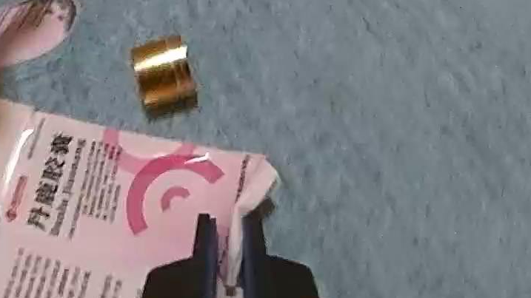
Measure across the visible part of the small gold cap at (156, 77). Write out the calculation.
Real size ≈ 1.8 cm
Edges: (136, 82), (190, 69)
Size in pixels = √((190 - 136)² + (82 - 69)²) = 56 px
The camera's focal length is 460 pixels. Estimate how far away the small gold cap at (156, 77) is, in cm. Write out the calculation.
Depth = focal length · real size / size in pixels = 460 · 1.8 / 56 = 14.8 cm
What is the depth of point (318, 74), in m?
0.157
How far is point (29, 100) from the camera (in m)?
0.158
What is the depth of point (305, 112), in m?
0.150
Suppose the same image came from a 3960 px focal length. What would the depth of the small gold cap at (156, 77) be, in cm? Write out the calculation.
Depth = focal length · real size / size in pixels = 3960 · 1.8 / 56 = 127.3 cm
